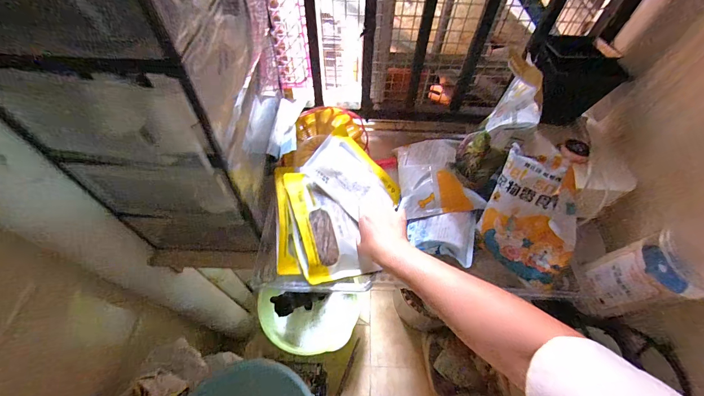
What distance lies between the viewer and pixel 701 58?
44.8 centimetres

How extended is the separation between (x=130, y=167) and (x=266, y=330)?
89.4cm

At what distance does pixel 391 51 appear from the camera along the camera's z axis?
2.267 ft

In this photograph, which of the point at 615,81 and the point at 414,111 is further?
the point at 414,111

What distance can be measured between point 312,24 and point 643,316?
0.74m

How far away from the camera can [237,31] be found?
51.5 cm

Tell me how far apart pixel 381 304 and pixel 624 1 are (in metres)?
1.15

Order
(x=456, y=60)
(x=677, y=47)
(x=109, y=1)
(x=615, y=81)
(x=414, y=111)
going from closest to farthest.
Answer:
(x=109, y=1)
(x=677, y=47)
(x=615, y=81)
(x=456, y=60)
(x=414, y=111)

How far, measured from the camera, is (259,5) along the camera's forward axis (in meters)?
0.54

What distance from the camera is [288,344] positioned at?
3.893 ft

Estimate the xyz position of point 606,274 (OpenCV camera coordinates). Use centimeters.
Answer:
(37.9, 11.4, 46.8)

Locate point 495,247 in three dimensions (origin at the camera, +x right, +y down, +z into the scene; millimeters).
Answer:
(257, 90, 563)

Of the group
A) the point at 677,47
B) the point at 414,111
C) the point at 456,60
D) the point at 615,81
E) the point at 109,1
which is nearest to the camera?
the point at 109,1

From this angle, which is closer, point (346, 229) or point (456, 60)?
point (346, 229)

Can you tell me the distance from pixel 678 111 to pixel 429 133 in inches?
17.44

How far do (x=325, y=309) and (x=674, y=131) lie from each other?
1158 mm

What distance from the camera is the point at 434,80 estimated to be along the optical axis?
28.37 inches

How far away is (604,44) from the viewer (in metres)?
0.54

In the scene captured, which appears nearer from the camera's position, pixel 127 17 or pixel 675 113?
pixel 127 17

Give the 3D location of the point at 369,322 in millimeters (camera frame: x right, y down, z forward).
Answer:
(73, 511, 1288)

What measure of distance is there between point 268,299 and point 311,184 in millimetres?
770

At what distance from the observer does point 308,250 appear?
51.7 centimetres

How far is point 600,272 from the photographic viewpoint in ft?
1.56
